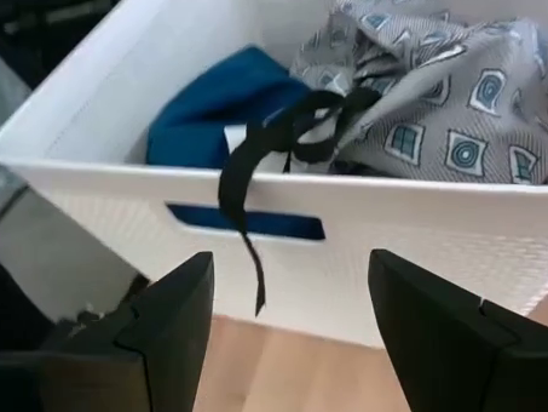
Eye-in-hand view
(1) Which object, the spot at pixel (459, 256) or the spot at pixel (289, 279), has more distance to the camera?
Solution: spot at pixel (289, 279)
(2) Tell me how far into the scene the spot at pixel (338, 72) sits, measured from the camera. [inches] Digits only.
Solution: 12
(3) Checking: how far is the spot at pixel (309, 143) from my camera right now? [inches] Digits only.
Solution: 7
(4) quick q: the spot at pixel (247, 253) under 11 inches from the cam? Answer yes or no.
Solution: Yes
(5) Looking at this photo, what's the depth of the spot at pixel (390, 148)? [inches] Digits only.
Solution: 7
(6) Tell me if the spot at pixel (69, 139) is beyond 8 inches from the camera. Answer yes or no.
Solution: Yes
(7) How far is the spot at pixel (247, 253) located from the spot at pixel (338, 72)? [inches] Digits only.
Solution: 6
